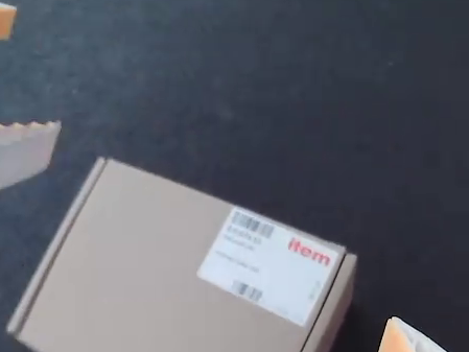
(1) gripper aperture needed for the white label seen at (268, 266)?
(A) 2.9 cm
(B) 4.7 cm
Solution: B
